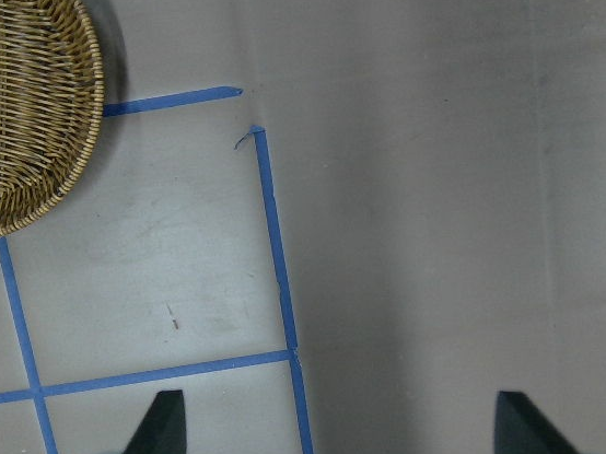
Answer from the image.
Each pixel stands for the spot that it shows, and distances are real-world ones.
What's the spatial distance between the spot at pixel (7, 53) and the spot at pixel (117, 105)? Roughly 0.097 metres.
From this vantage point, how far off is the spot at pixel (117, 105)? Depth: 0.426 metres.
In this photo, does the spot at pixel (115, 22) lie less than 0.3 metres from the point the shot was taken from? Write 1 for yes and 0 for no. 0
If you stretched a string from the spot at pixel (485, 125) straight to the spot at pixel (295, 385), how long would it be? Looks like 0.286 metres.
